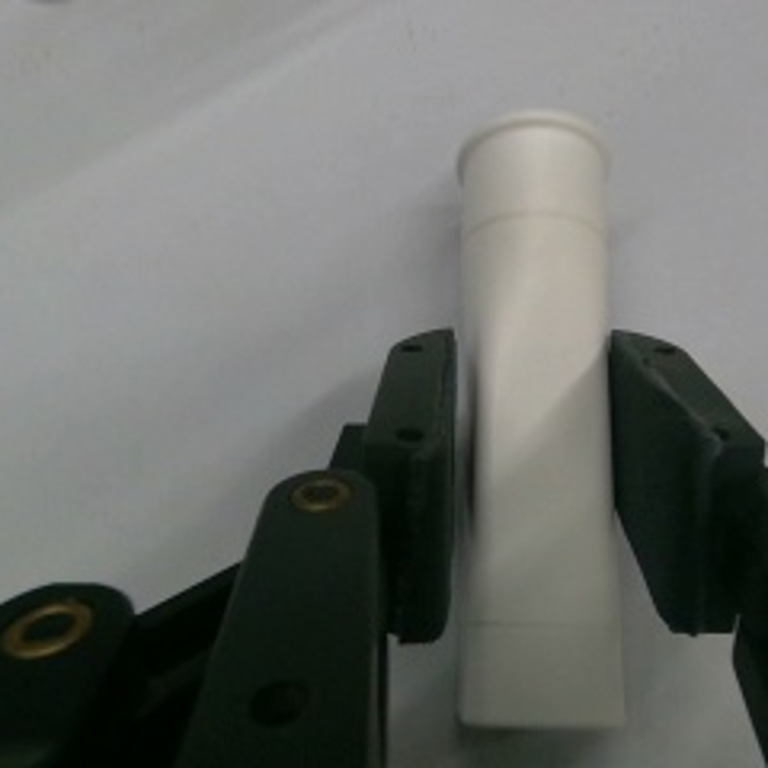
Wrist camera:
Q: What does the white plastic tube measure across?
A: 0.018 m.
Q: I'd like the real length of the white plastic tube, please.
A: 0.082 m.
